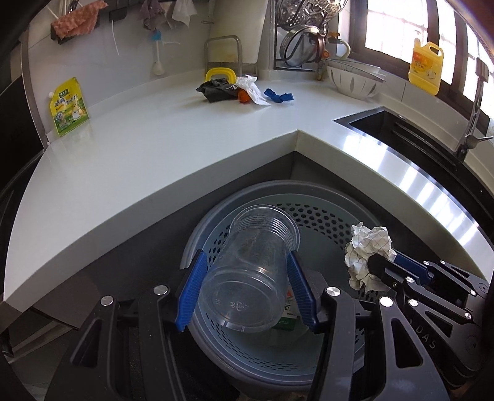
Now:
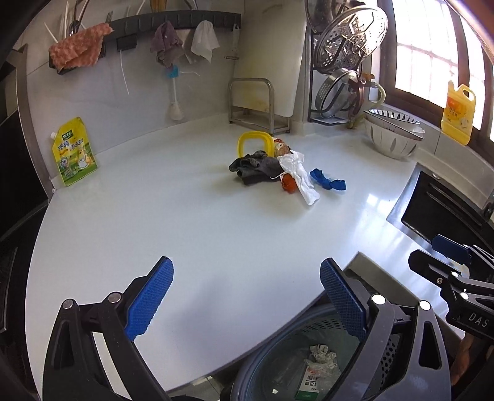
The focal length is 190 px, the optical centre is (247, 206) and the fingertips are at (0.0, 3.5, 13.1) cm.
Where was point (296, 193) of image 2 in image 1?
[250, 103]
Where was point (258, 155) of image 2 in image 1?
[219, 79]
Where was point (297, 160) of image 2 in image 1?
[251, 80]
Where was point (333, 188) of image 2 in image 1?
[283, 101]
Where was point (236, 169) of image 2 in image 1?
[201, 88]
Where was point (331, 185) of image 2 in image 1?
[281, 99]
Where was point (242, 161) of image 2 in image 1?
[206, 83]
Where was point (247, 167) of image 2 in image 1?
[210, 86]
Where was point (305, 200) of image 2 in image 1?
[255, 105]
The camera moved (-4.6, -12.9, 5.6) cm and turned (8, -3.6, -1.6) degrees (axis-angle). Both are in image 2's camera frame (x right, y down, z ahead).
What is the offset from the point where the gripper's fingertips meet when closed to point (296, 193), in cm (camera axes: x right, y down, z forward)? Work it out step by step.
Same point in image 1: (250, 103)
Lens distortion: too large to triangulate
Depth: about 29.5 cm
Right of the camera: about 7.9 cm
Down from the camera: about -2.1 cm
Offset = (right, down, depth) - fingertips = (7.9, -2.1, 29.5) - (0.0, 3.5, 13.1) = (7.9, -5.6, 16.4) cm
If I closed now, would that point be between the fingertips? no
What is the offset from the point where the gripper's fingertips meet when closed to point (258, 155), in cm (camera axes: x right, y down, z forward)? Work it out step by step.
Same point in image 1: (219, 79)
Lens distortion: too large to triangulate
Depth: about 29.8 cm
Right of the camera: about 1.8 cm
Down from the camera: about -8.2 cm
Offset = (right, down, depth) - fingertips = (1.8, -8.2, 29.8) - (0.0, 3.5, 13.1) = (1.8, -11.7, 16.7) cm
If I closed now, would that point be between the fingertips? no
